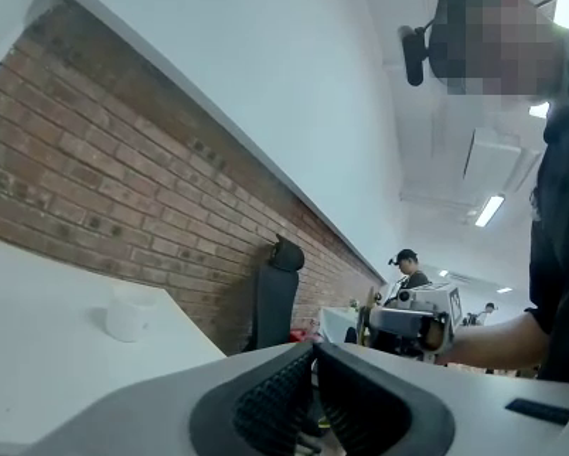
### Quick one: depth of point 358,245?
approximately 2019 mm

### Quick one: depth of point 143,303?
approximately 391 mm

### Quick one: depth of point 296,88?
approximately 924 mm

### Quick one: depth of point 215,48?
approximately 598 mm

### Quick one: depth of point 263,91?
approximately 796 mm

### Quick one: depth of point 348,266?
approximately 2293 mm

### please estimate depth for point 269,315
approximately 1003 mm

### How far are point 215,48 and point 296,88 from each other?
approximately 440 mm

